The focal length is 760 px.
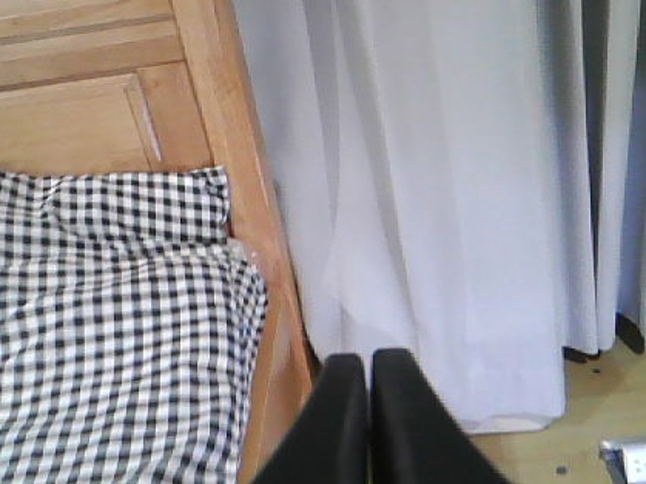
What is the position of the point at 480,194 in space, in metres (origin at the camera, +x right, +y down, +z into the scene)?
(0.232, -0.069, 1.120)

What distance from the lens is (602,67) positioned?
114.9 centimetres

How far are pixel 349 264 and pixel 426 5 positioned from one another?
397 millimetres

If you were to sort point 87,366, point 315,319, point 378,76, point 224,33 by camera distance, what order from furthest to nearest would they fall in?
point 315,319 → point 378,76 → point 224,33 → point 87,366

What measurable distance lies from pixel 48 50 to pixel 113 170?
17.3 centimetres

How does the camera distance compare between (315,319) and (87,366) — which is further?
(315,319)

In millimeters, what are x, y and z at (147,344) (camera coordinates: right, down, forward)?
(-185, 108, 831)

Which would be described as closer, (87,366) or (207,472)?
(207,472)

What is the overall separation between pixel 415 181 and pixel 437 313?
0.711 feet

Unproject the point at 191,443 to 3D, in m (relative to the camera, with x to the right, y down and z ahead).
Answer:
(-0.119, 0.184, 0.722)

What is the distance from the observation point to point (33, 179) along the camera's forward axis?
1033 mm

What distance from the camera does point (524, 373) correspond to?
4.057 ft

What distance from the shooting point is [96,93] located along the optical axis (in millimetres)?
989

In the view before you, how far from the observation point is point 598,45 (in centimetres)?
114.0

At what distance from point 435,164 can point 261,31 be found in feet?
1.012

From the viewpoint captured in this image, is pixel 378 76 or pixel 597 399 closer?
pixel 378 76

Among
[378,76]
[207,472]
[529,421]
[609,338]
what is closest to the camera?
[207,472]

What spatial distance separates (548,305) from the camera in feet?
3.877

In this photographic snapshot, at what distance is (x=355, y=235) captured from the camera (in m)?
1.153

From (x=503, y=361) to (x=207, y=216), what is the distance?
536mm

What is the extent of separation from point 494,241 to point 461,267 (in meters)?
0.063

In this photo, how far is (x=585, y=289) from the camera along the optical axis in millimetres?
1338

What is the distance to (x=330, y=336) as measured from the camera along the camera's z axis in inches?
46.89
